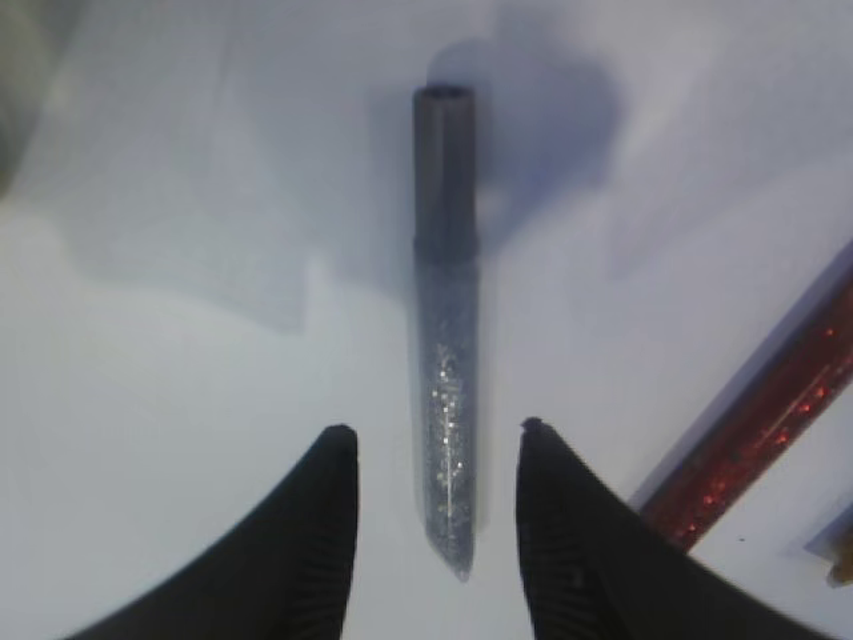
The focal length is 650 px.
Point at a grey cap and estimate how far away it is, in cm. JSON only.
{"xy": [445, 174], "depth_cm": 13.1}
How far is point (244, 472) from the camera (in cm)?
18.5
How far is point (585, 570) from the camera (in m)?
0.08
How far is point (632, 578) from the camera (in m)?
0.07
